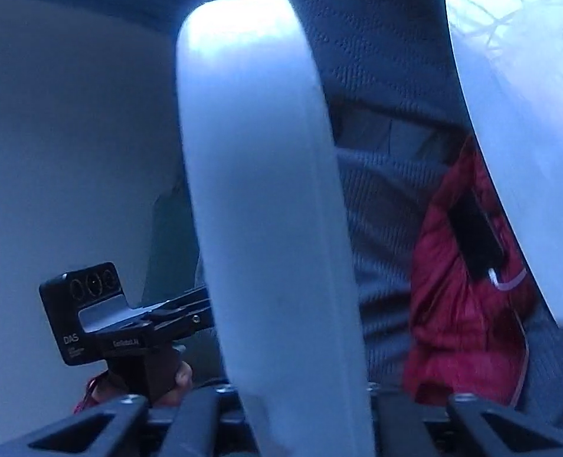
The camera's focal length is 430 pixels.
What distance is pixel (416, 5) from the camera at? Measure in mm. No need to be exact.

Roughly 855 mm

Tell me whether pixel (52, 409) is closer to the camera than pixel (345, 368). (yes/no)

No

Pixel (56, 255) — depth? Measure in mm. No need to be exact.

Roughly 1223 mm

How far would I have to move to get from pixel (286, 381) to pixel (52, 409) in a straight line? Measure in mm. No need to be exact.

Roughly 1396 mm

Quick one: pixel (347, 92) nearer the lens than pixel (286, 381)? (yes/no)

No

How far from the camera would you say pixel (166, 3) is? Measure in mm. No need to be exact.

Roughly 922 mm

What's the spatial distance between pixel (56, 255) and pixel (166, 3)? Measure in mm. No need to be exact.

Roughly 790 mm

